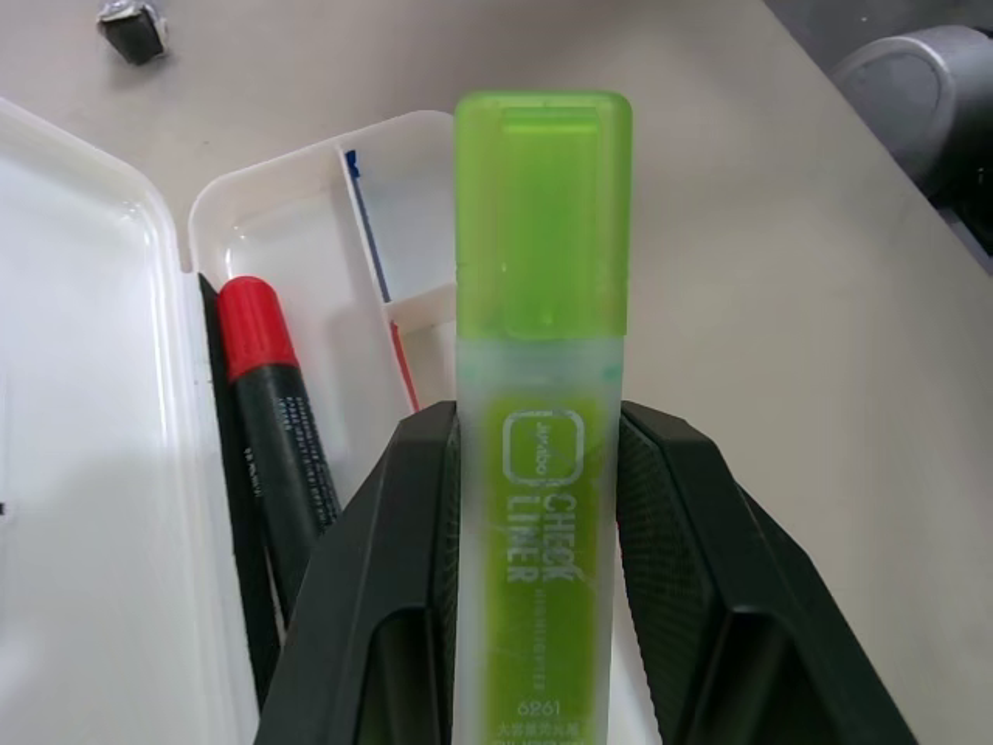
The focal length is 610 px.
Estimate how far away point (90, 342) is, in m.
0.14
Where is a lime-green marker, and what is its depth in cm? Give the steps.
Position in the image: (543, 159)
Edge pixels: (460, 418), (618, 419)
Size in pixels = sqrt((618 - 460)**2 + (419 - 418)**2) = 158 px
Actual size ~ 2.4 cm
Distance from the camera = focal length * actual size / size in pixels = 610 * 2.4 / 158 = 9.3 cm
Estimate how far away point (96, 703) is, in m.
0.11
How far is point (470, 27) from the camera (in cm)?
21.3
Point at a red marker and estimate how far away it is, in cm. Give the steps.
Position in the image: (284, 453)
Edge pixels: (245, 454), (319, 436)
Size in pixels = sqrt((319 - 245)**2 + (454 - 436)**2) = 76 px
Actual size ~ 1.7 cm
Distance from the camera = focal length * actual size / size in pixels = 610 * 1.7 / 76 = 13.6 cm
